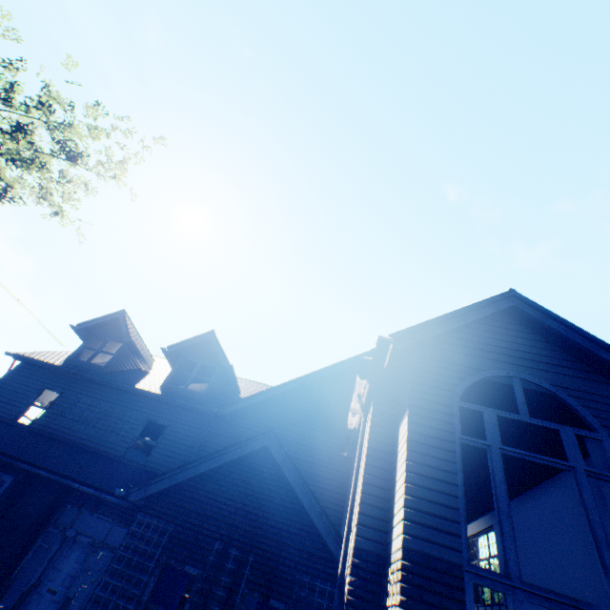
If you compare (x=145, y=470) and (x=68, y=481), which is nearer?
(x=68, y=481)

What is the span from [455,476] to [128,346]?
1439cm

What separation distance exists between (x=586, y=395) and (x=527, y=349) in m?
1.21

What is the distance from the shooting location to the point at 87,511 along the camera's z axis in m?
9.65

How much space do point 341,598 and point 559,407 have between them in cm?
544

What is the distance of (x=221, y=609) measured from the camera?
6.32m

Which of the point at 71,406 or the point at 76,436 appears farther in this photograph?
the point at 71,406

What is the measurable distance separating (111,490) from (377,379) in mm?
8548

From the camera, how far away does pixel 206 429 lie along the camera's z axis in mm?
11352

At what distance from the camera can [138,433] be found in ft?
37.4

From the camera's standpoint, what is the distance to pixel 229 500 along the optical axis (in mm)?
7711

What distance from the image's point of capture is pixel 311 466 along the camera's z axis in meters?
10.6

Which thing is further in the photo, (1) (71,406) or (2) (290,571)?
(1) (71,406)

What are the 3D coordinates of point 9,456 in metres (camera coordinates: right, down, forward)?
(-9.40, 4.80, 9.69)

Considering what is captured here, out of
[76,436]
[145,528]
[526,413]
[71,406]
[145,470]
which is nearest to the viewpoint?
[526,413]

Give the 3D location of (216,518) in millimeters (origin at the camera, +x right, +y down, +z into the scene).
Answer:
(-2156, 5208, 7457)

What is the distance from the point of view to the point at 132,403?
12.3 meters

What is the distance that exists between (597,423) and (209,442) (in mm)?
10830

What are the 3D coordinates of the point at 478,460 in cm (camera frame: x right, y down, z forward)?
(483, 433, 847)

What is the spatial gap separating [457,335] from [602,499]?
14.7ft

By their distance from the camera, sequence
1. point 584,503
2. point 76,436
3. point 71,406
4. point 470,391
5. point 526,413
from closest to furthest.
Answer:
point 584,503 → point 526,413 → point 470,391 → point 76,436 → point 71,406

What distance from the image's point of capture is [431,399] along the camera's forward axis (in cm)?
572

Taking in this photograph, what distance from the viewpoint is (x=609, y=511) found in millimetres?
6203
